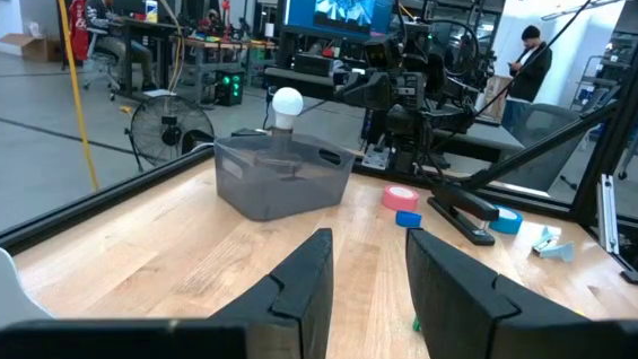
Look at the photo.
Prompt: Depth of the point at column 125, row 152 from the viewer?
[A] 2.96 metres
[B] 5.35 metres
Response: A

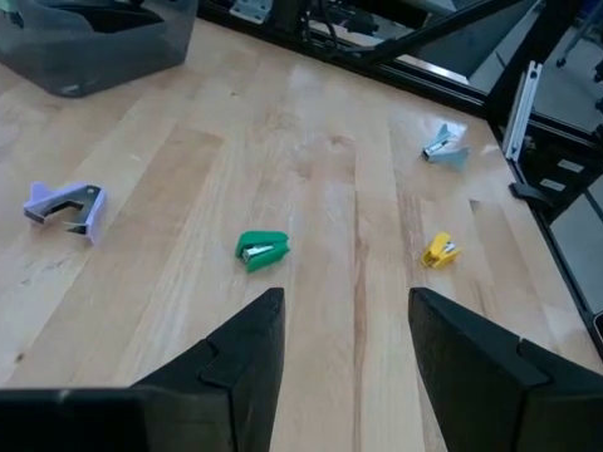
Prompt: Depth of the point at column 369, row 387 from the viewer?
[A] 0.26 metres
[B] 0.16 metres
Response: A

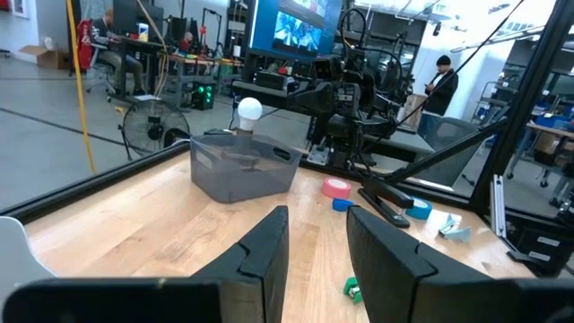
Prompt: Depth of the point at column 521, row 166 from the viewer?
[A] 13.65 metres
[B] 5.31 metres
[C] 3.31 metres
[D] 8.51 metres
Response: B

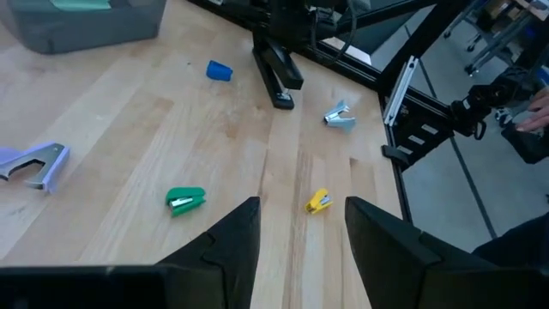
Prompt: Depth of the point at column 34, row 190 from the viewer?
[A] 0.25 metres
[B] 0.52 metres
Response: A

